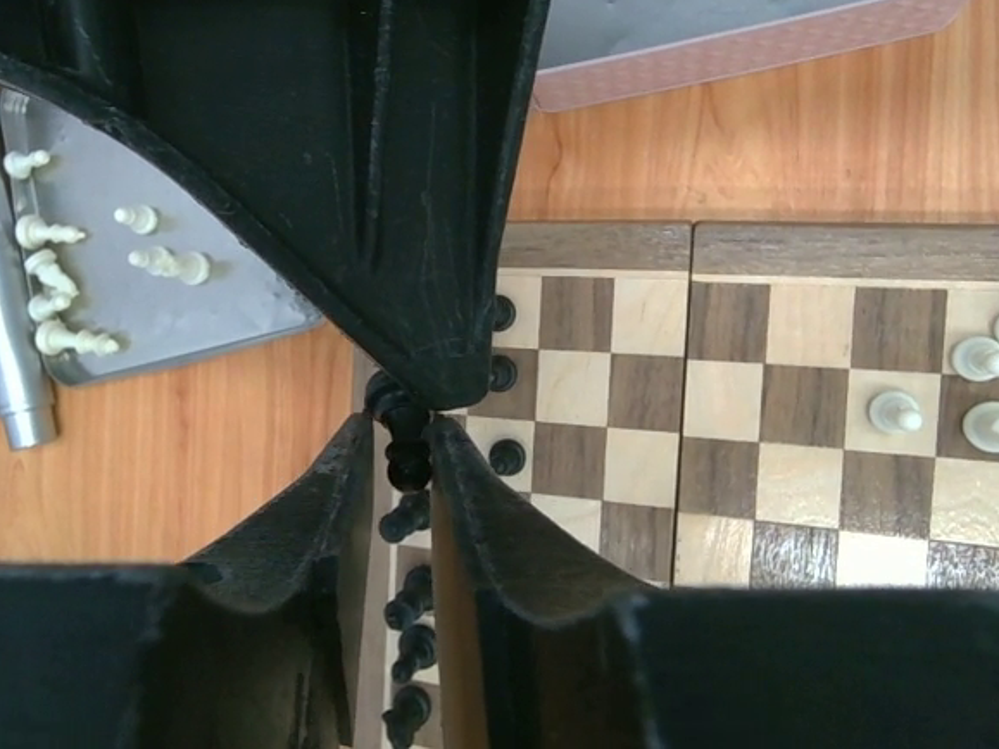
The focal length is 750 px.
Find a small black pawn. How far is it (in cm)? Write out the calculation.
Pixel: (418, 637)
Edge pixels: (409, 680), (423, 625)
Apparent span = √((423 - 409)² + (680 - 625)²) = 57 px
Actual span ≈ 2.4 cm
Depth = focal length · actual span / apparent span = 750 · 2.4 / 57 = 31.6 cm
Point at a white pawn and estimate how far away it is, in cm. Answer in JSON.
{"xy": [982, 361], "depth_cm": 26.0}
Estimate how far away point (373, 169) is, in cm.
11.6
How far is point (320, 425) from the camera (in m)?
0.38
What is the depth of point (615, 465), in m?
0.31
